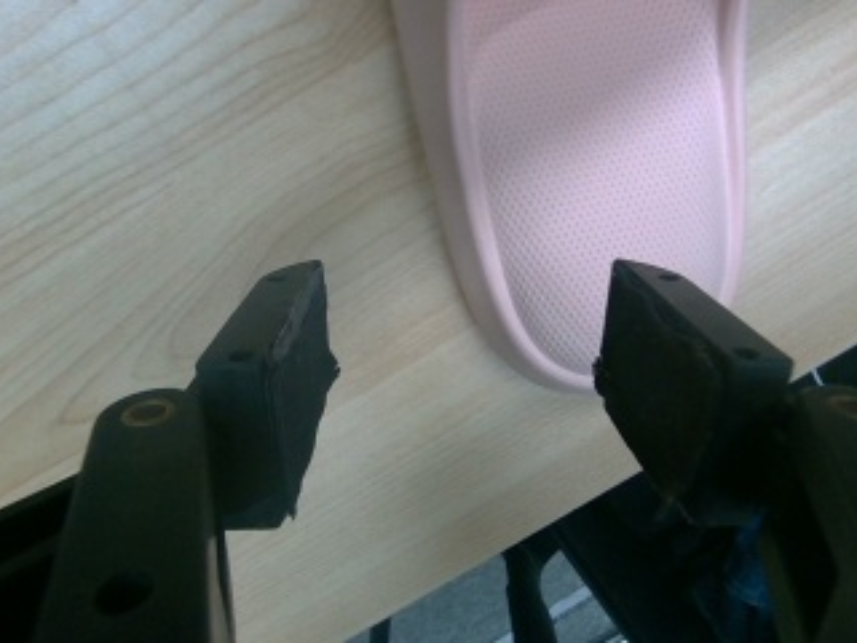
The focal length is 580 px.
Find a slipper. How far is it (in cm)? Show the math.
Pixel: (579, 92)
Opposite edges: (437, 195), (743, 195)
Apparent size = 743 - 437 = 306 px
True size: about 10.4 cm
Depth = focal length * true size / apparent size = 580 * 10.4 / 306 = 19.7 cm
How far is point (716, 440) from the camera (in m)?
0.08
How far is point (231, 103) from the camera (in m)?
0.18
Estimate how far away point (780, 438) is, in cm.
7.5
